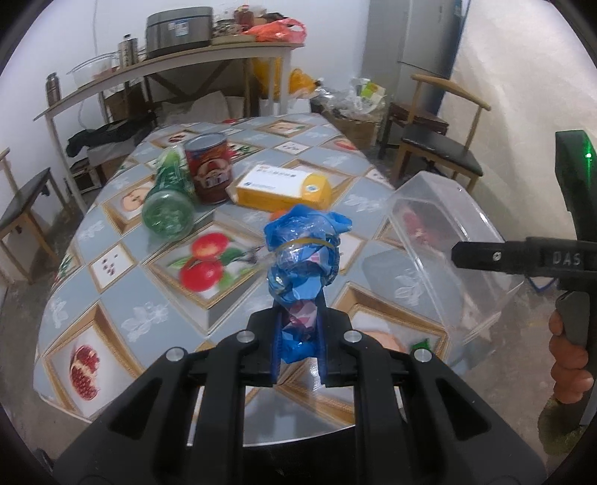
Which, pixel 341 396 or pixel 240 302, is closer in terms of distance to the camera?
pixel 341 396

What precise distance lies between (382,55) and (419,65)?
33.8 cm

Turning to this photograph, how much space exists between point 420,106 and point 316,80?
2.993 ft

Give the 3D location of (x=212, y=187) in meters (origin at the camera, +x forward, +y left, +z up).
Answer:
(0.299, 0.121, 0.070)

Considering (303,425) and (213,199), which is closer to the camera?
(303,425)

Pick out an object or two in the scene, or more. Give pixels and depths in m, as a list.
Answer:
- worktop (149, 298): 0.206 m
- crumpled blue bag (302, 257): 0.094 m

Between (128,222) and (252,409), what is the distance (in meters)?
0.312

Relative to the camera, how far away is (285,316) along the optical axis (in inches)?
3.67

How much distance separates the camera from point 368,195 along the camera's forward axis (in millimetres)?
357

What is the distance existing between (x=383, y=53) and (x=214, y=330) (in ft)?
6.885

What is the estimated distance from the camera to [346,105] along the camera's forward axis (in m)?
1.375

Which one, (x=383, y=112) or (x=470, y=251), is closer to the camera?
(x=470, y=251)

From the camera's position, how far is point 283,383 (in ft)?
0.539

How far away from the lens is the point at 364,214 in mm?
324

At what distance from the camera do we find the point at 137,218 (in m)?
0.292

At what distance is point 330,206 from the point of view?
0.336 metres

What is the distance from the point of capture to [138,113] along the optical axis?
1.223m

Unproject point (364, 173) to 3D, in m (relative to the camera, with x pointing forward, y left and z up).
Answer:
(0.408, -0.122, 0.121)
